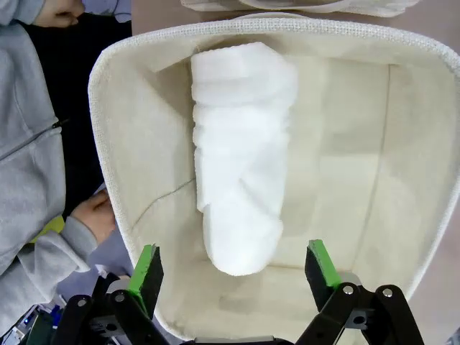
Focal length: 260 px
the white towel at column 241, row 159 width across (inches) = 3.0
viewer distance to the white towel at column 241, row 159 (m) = 0.197
